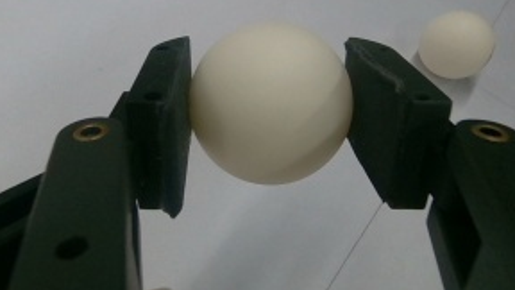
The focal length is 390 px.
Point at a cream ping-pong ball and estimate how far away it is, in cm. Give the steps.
Pixel: (270, 102)
Edge pixels: (192, 102), (351, 102)
Span in pixels = 351 - 192 = 159 px
True span ~ 4.2 cm
Distance = focal length * true span / span in pixels = 390 * 4.2 / 159 = 10.3 cm
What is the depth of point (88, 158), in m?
0.069
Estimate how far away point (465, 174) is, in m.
0.069
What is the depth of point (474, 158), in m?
0.069
